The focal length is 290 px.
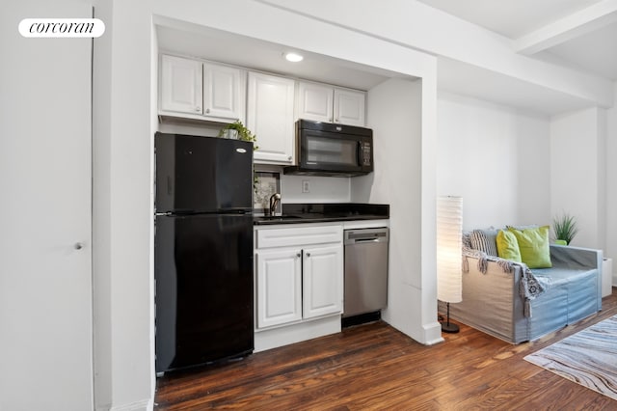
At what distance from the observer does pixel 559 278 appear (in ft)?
8.30

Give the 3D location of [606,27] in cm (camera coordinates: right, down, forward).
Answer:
(256, -152, 249)

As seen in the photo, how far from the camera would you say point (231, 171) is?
1947 millimetres

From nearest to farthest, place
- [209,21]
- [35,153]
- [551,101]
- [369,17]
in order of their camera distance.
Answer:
[35,153], [209,21], [369,17], [551,101]

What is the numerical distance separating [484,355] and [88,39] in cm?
304

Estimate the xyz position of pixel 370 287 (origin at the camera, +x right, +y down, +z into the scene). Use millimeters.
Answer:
(538, 713, 2516)

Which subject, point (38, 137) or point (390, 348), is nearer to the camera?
point (38, 137)

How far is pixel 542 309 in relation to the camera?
7.70 feet

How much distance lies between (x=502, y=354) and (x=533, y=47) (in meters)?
2.61

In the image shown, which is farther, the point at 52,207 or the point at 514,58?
the point at 514,58

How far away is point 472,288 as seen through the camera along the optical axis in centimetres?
255

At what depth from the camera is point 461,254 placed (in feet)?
7.99

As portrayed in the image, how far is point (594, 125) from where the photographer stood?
11.9 ft

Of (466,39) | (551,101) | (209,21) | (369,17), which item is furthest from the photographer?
(551,101)

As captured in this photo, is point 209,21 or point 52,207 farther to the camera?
point 209,21

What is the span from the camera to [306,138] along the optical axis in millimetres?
2576

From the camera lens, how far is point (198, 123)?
2.41 metres

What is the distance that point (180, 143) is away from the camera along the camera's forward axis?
179 cm

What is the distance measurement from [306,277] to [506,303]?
1.58 meters

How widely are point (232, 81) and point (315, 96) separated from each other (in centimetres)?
76

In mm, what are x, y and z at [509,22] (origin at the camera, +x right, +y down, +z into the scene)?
(1688, -1534, 2443)

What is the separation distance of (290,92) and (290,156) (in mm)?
573

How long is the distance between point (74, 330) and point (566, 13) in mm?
3891
